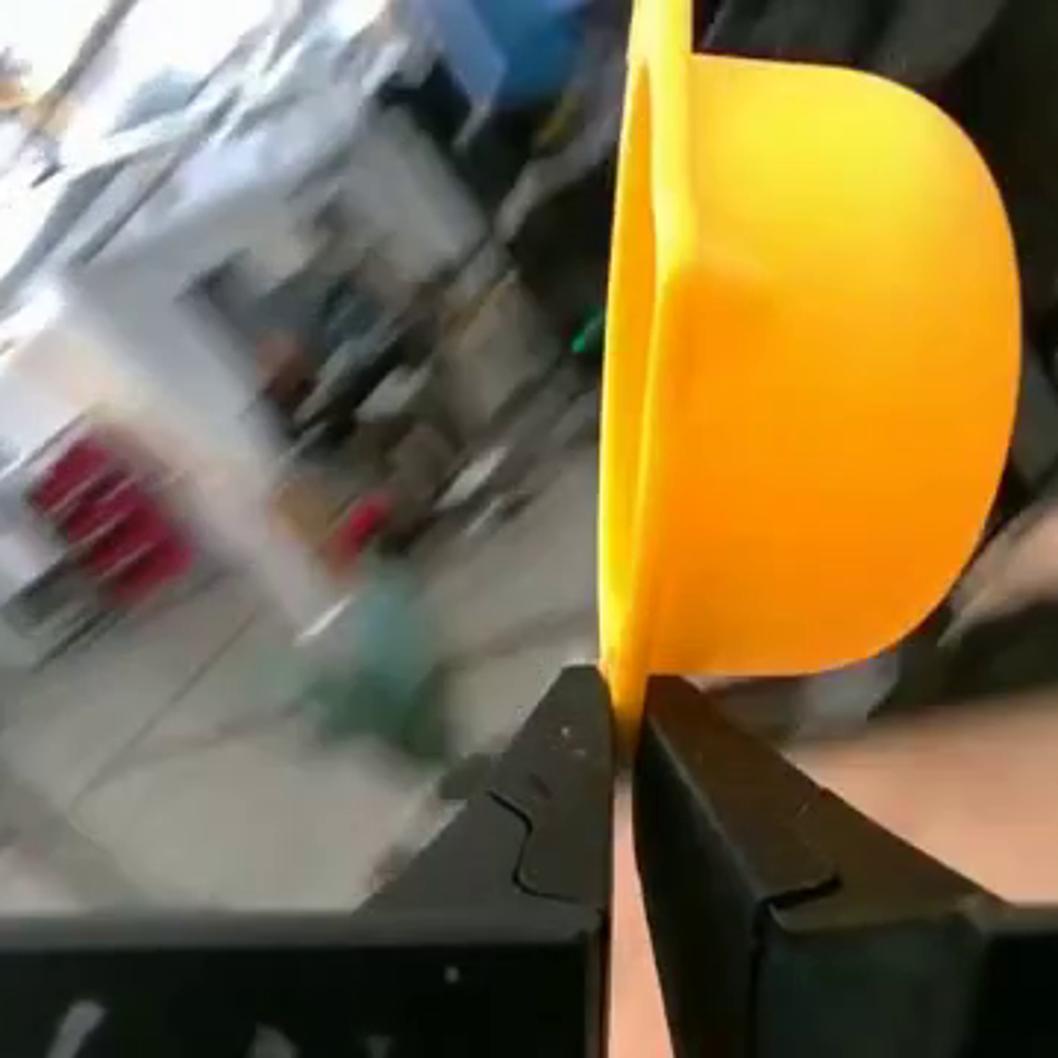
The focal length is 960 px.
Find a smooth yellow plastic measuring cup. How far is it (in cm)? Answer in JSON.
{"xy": [815, 304], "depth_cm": 9.3}
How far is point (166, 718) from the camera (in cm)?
445.1
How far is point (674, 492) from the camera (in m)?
0.093
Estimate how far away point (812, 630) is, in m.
0.108
